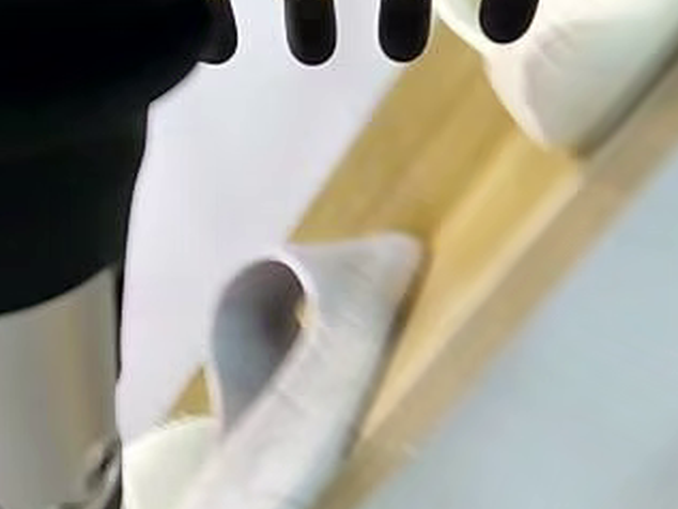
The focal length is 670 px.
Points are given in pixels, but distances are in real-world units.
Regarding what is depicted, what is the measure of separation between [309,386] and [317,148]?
0.259 m

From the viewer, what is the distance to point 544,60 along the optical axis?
0.600 feet

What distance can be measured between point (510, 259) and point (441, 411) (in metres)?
0.058

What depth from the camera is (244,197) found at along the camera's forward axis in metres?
0.495

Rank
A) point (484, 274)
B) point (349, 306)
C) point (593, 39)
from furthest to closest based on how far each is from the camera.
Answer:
point (349, 306), point (484, 274), point (593, 39)

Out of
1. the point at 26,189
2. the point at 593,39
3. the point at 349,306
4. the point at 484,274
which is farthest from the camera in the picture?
the point at 349,306

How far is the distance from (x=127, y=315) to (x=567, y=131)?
434mm

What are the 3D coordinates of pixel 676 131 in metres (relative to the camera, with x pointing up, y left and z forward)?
(0.035, -0.093, 0.194)

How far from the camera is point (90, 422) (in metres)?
0.074

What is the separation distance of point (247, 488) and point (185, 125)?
1.019 ft

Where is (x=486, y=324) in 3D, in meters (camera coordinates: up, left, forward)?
(-0.021, -0.046, 0.222)

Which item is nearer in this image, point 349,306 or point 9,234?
point 9,234

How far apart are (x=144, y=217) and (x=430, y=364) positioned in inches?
13.73

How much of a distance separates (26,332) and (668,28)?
17.4 centimetres

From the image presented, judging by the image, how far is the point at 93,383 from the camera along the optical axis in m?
0.072

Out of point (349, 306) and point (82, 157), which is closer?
point (82, 157)

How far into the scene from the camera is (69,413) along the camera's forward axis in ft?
0.231

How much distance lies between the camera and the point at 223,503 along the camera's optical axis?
25.6cm

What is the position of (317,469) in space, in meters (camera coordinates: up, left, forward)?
(-0.074, 0.008, 0.241)

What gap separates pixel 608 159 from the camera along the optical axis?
0.654 ft

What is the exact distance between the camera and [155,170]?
0.505 meters

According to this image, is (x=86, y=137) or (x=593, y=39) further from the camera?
(x=593, y=39)

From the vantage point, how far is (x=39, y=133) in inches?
1.93
